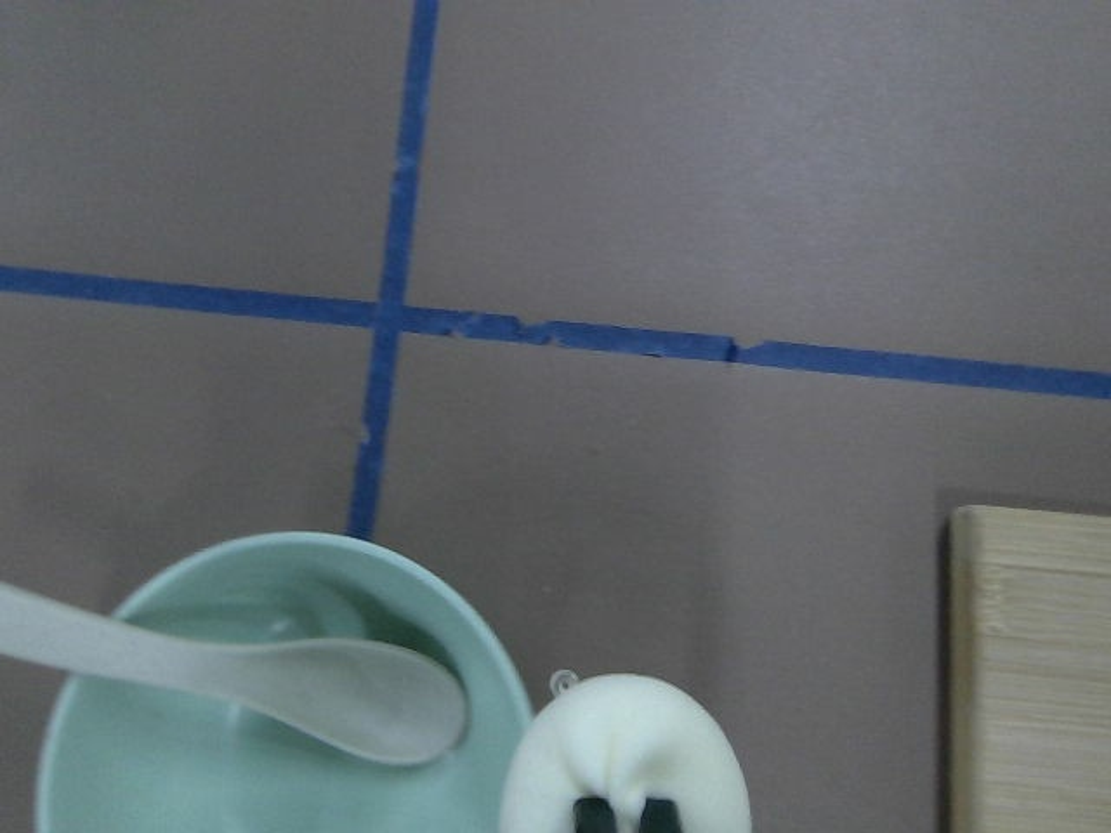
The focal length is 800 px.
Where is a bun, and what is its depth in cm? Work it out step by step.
Position in the image: (627, 752)
Edge pixels: (514, 753), (733, 753)
Span in the image = 733 - 514 = 219 px
Physical span ≈ 4.7 cm
Depth = focal length · physical span / span in the image = 800 · 4.7 / 219 = 17.2 cm
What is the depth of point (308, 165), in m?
0.307
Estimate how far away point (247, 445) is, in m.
0.289
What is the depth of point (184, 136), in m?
0.310
